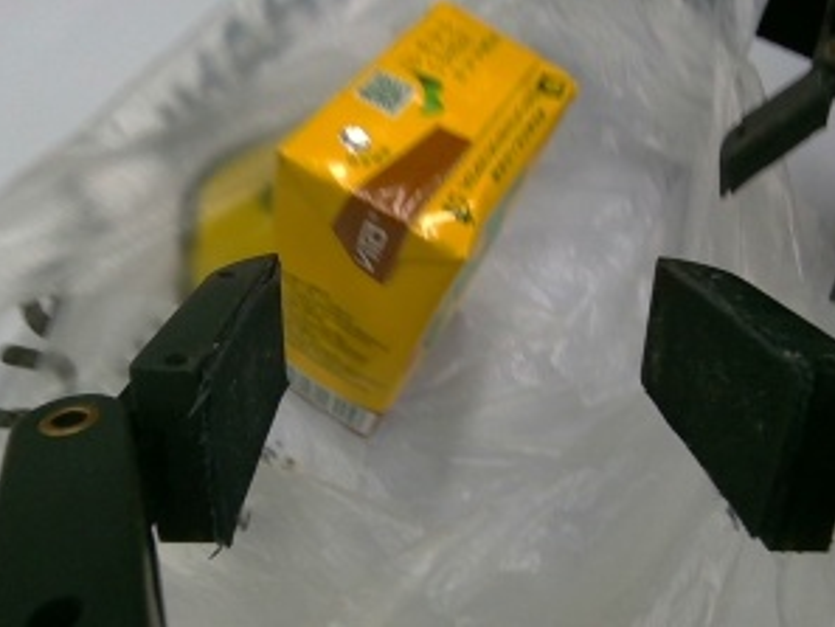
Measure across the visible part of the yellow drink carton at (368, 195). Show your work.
Actual size ~ 4.1 cm
Edge pixels: (280, 143), (473, 258)
Size in pixels = sqrt((473 - 280)**2 + (258 - 143)**2) = 225 px
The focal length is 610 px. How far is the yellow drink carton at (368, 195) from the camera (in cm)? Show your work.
Depth = focal length * actual size / size in pixels = 610 * 4.1 / 225 = 11.1 cm
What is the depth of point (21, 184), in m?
0.22
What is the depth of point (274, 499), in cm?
18.2
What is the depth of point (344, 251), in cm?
12.3
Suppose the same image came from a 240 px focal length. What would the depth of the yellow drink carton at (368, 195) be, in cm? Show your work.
Depth = focal length * actual size / size in pixels = 240 * 4.1 / 225 = 4.4 cm
